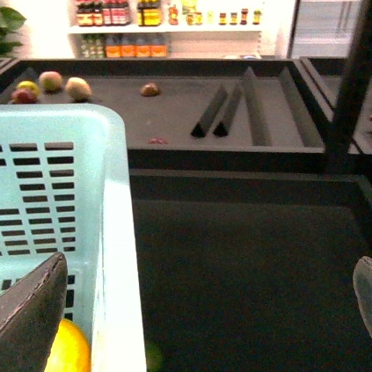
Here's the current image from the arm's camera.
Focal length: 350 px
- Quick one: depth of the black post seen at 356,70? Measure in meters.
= 0.697
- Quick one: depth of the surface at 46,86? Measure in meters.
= 1.330
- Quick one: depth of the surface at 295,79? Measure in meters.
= 1.223
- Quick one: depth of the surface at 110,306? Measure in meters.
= 0.175
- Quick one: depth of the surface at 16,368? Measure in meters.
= 0.074
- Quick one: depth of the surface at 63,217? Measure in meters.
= 0.367
